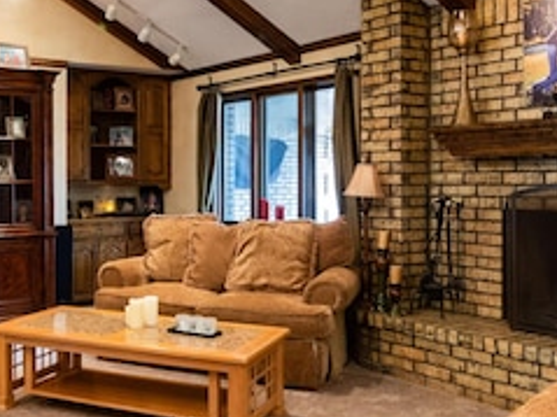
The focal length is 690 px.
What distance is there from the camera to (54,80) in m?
5.84

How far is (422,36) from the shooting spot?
4849 mm

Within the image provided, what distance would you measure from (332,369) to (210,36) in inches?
128

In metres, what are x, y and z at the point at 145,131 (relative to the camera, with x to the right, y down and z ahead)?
(-1.40, -0.80, 6.95)

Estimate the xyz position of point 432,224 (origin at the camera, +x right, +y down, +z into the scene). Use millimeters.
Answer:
(986, 99, 4900)

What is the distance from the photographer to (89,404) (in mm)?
3424

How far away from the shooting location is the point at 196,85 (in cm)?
683

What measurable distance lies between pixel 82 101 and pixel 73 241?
1.39 m

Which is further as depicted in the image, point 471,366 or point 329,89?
point 329,89

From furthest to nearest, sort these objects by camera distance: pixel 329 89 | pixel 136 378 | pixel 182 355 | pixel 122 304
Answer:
pixel 329 89, pixel 122 304, pixel 136 378, pixel 182 355

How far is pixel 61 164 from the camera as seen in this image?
609 centimetres

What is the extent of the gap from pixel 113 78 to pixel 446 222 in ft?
12.1

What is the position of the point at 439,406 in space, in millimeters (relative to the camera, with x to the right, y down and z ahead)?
(812, 1045, 3924)

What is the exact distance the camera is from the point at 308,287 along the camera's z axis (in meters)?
4.27

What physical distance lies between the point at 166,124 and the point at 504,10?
364 cm

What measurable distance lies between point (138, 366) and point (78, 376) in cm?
52

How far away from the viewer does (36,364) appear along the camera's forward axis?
3.77 m

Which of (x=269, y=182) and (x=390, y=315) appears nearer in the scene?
(x=390, y=315)

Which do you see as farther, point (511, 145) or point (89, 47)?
point (89, 47)

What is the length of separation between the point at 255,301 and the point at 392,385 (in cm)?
93

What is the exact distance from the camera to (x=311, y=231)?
464 cm

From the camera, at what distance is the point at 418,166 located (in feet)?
15.9

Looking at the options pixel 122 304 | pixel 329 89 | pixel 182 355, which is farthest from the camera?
pixel 329 89
